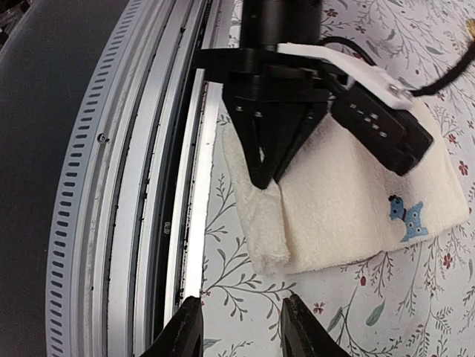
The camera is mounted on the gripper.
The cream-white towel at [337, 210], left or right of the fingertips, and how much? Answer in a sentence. The sideways correction needed to align the end effector with the cream-white towel at [337, 210] is 8.2cm right.
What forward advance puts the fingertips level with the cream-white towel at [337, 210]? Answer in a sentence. In the pointing direction, the distance still to close between the jaws and the cream-white towel at [337, 210] is 10.7cm.
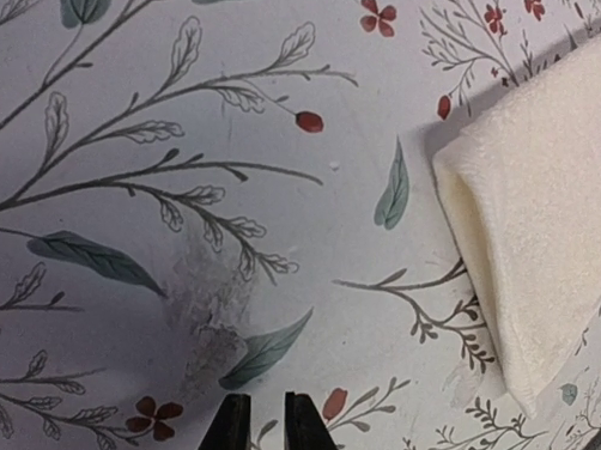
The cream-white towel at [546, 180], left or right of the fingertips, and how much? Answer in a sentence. The sideways correction needed to align the end effector with the cream-white towel at [546, 180] is 10.9cm right.
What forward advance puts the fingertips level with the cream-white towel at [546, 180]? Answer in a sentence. In the pointing direction, the distance still to close between the jaws and the cream-white towel at [546, 180] is 6.3cm.
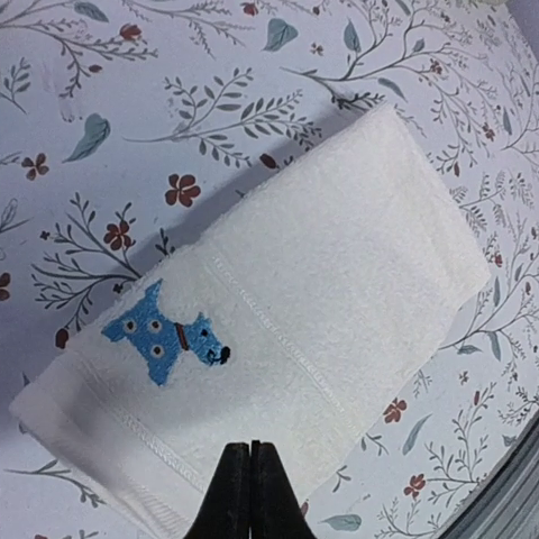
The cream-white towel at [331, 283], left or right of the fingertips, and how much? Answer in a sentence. The sideways correction needed to align the end effector with the cream-white towel at [331, 283] is 3.9cm right.
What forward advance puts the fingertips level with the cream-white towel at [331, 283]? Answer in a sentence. In the pointing direction, the distance still to close between the jaws and the cream-white towel at [331, 283] is 9.8cm.
